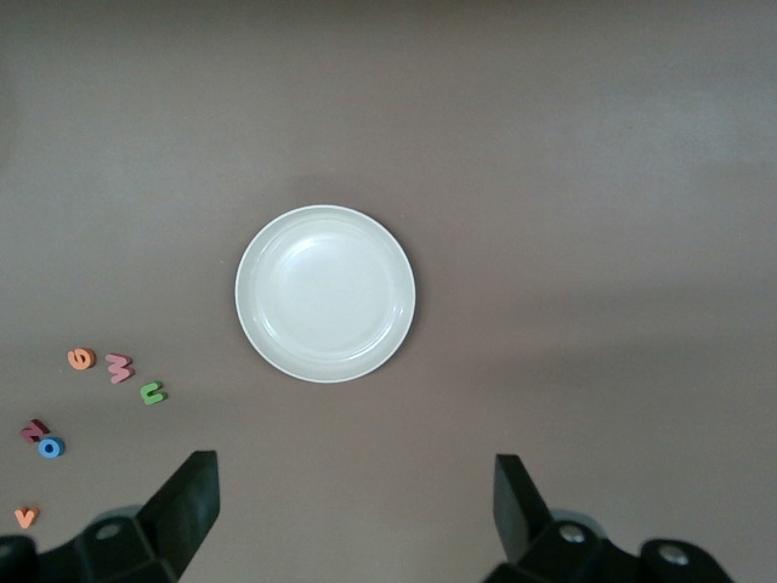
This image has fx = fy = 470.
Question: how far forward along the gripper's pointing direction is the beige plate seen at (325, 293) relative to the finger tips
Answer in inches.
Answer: Measured along the approach axis, the fingertips are short of the beige plate seen at (325, 293) by 15.0 inches.

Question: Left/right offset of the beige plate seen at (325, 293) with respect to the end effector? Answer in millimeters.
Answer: Seen from the wrist camera, the beige plate seen at (325, 293) is offset from the fingertips by 61 millimeters left.

